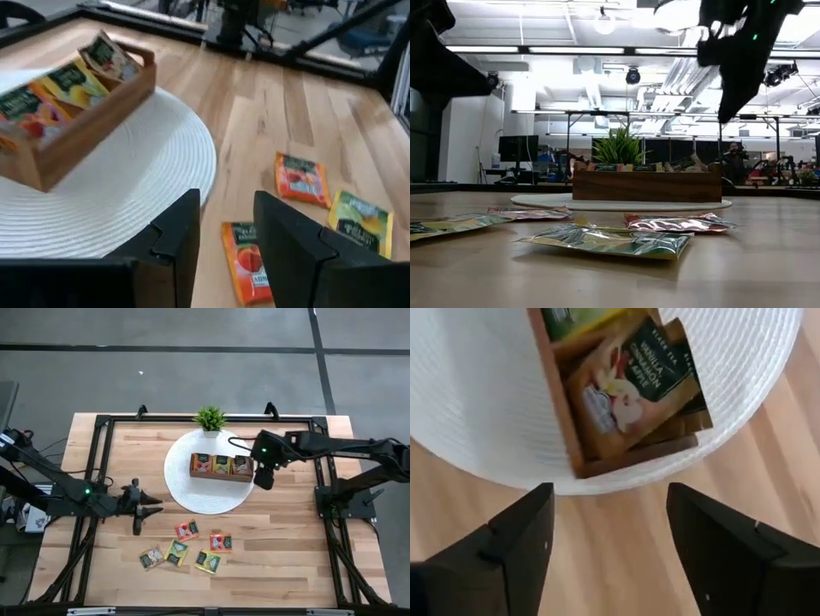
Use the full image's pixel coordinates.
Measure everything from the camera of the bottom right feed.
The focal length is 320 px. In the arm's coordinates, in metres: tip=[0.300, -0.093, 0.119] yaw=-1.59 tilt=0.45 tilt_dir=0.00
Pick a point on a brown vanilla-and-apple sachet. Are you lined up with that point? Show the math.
Brown vanilla-and-apple sachet: pixel (635, 387)
Spot straight below the gripper: (602, 481)
Offset right in the image: about 0.016 m
Offset up in the image: about 0.055 m
Image right, in the arm's axes = (cos(yaw), sin(yaw)) = (cos(-1.59), sin(-1.59)) = (-0.019, -1.000)
Image up, in the arm's axes = (-sin(yaw), cos(yaw)) = (1.000, -0.019)
Move = offset right * image right + offset up * image up = 0.016 * (-0.019, -1.000) + 0.055 * (1.000, -0.019) = (0.055, -0.017) m
Goal = tip + move = (0.300, -0.093) + (0.055, -0.017) = (0.355, -0.110) m
Distance to move = sqrt(0.055^2 + (-0.017)^2) = 0.058 m
Lined up (within 0.02 m)? 0.058 >= 0.02, so no
